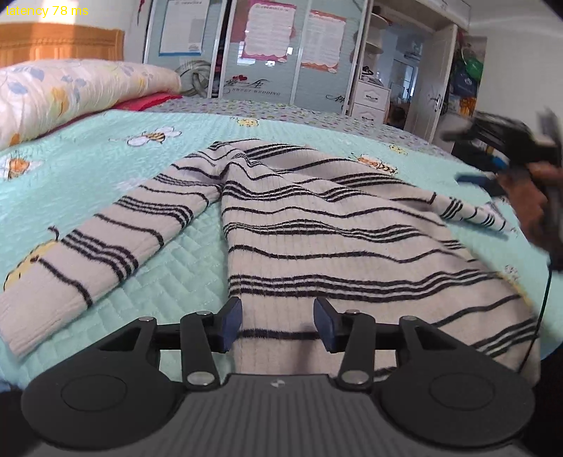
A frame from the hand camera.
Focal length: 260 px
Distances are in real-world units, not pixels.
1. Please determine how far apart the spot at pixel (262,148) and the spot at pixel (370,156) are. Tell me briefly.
Somewhere around 38 centimetres.
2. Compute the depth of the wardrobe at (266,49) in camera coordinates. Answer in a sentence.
Its depth is about 194 centimetres.
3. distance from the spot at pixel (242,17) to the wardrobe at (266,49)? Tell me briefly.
About 41 centimetres, straight-line.
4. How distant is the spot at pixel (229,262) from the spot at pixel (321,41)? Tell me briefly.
Roughly 258 centimetres.
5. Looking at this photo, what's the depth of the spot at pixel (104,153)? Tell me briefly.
Maybe 42 centimetres.
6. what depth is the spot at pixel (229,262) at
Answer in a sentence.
It's 22 centimetres away.
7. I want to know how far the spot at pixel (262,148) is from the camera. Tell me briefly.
Close to 45 centimetres.
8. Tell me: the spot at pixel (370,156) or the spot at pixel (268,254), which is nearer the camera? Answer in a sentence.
Pretty sure it's the spot at pixel (268,254).
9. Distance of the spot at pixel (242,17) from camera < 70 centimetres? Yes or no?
No
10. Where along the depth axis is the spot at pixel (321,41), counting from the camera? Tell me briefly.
Somewhere near 193 centimetres.
